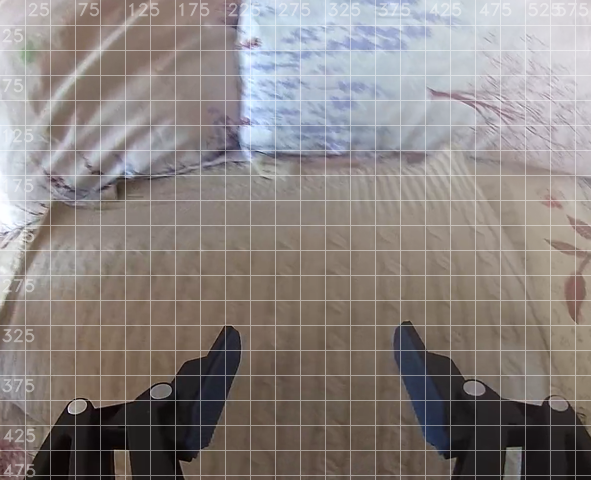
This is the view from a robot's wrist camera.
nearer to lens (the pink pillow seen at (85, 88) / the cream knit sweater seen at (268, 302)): the cream knit sweater
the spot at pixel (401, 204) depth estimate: 7.1 in
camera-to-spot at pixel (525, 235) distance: 6.2 in
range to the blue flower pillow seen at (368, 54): 6.4 in
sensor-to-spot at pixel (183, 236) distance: 7.7 in
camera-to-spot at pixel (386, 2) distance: 5.5 in
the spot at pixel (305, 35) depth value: 6.7 in
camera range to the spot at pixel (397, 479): 3.8 in
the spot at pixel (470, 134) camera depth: 6.8 in
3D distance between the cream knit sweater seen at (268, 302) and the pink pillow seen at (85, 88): 9.3 in
